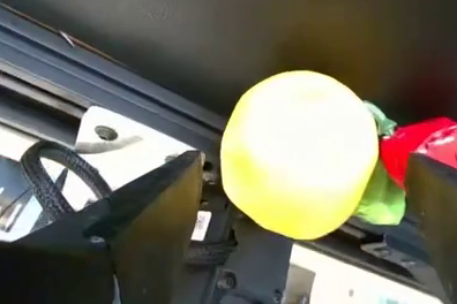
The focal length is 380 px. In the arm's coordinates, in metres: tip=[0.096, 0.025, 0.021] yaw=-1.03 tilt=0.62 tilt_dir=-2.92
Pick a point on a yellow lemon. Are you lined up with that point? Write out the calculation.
Yellow lemon: at (299, 141)
Where the gripper would land if it went straight down: (309, 162)
Offset right in the picture: about -0.005 m
Offset up in the picture: about 0.004 m
Picture right, in the arm's axes = (cos(yaw), sin(yaw)) = (cos(-1.03), sin(-1.03)) = (0.515, -0.857)
Picture up, in the arm's axes = (-sin(yaw), cos(yaw)) = (0.857, 0.515)
Move = offset right * picture right + offset up * picture up = -0.005 * (0.515, -0.857) + 0.004 * (0.857, 0.515) = (0.001, 0.006) m
Target = tip + move = (0.096, 0.025) + (0.001, 0.006) = (0.097, 0.031) m
Length of the move = sqrt(0.001^2 + 0.006^2) = 0.006 m
Lined up (within 0.02 m)? 0.006 < 0.02, so yes
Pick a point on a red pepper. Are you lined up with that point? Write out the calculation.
Red pepper: at (435, 138)
Where the gripper would land if it went straight down: (309, 162)
Offset right in the picture: about 0.040 m
Offset up in the picture: about -0.009 m (measured in the arm's xy plane; from this camera angle, the point appears above the landing spot)
Picture right, in the arm's axes = (cos(yaw), sin(yaw)) = (cos(-1.03), sin(-1.03)) = (0.515, -0.857)
Picture up, in the arm's axes = (-sin(yaw), cos(yaw)) = (0.857, 0.515)
Move = offset right * picture right + offset up * picture up = 0.040 * (0.515, -0.857) + (-0.009) * (0.857, 0.515) = (0.013, -0.039) m
Target = tip + move = (0.096, 0.025) + (0.013, -0.039) = (0.109, -0.014) m
Length of the move = sqrt(0.013^2 + (-0.039)^2) = 0.041 m
Lined up (within 0.02 m)? 0.041 >= 0.02, so no
